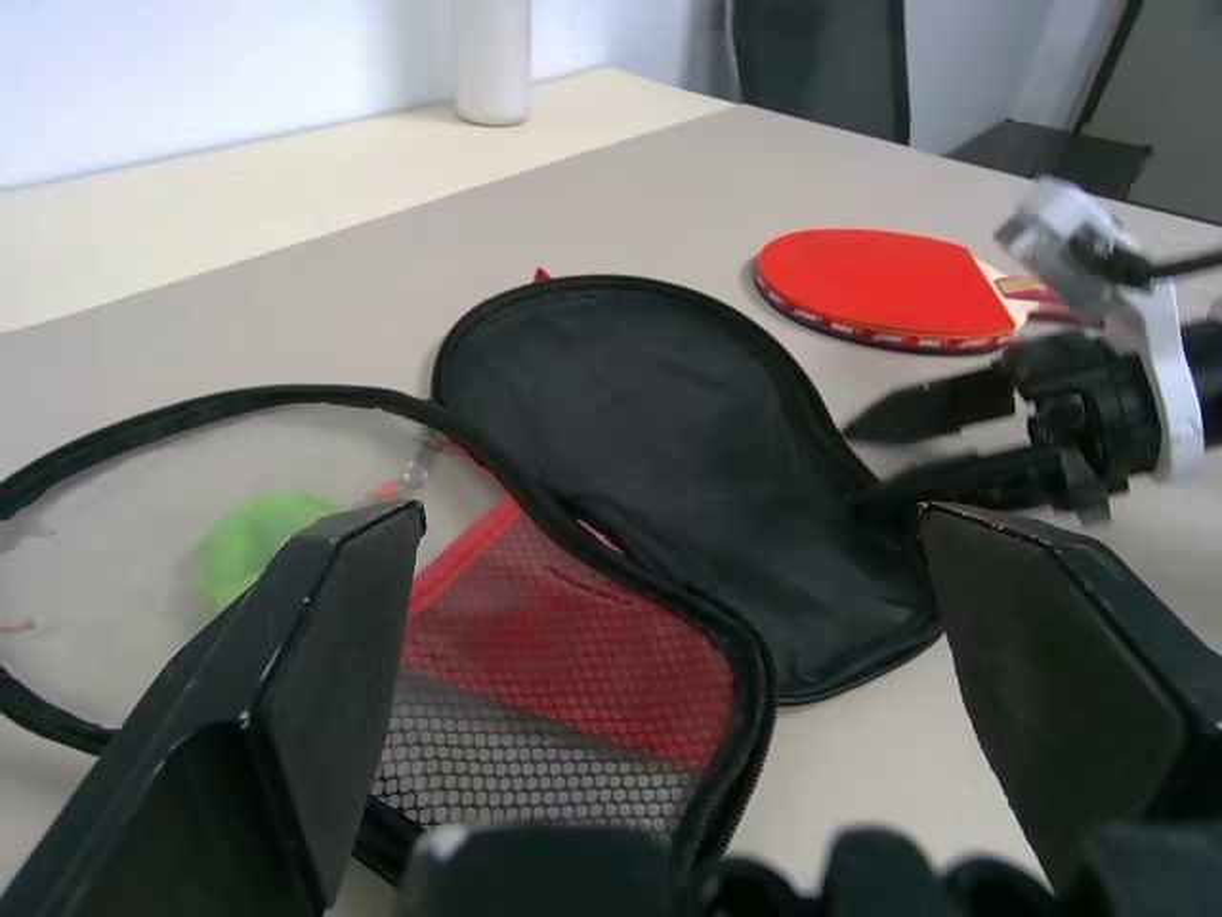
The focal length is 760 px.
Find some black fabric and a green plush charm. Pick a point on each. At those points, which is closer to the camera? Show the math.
Black fabric: at (655, 409), depth ≈ 35.5 cm
Green plush charm: at (239, 545), depth ≈ 26.2 cm
Depths: 26.2 < 35.5
Closer: green plush charm
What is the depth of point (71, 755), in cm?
21.1
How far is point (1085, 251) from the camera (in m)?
0.254
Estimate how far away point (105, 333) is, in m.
0.378
